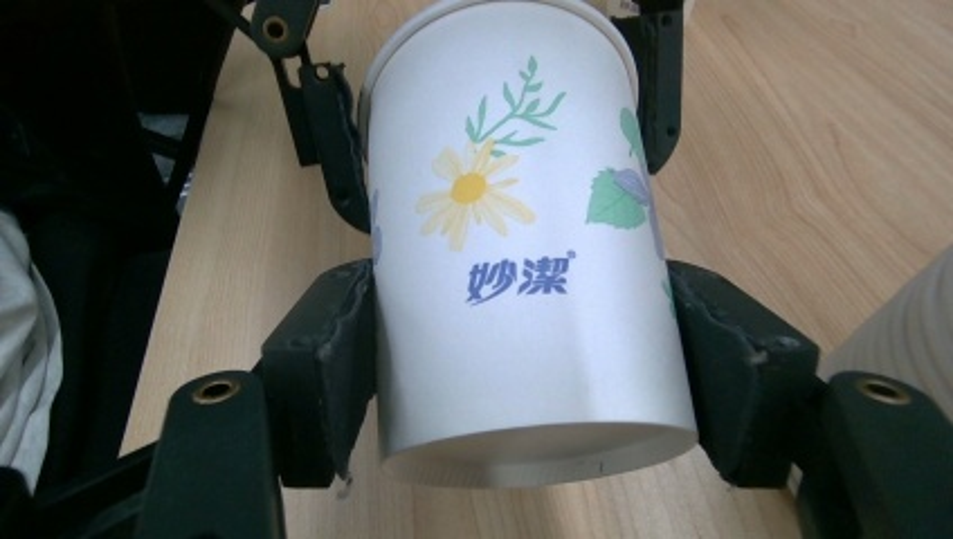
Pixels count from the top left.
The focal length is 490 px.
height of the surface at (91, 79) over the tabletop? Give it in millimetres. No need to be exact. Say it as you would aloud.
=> twenty-three millimetres
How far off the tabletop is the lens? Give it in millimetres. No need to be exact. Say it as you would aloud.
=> one hundred eighty-three millimetres
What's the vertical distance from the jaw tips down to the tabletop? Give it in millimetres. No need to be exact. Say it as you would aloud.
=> eighty-seven millimetres
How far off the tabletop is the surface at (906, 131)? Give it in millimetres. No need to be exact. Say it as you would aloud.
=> zero millimetres
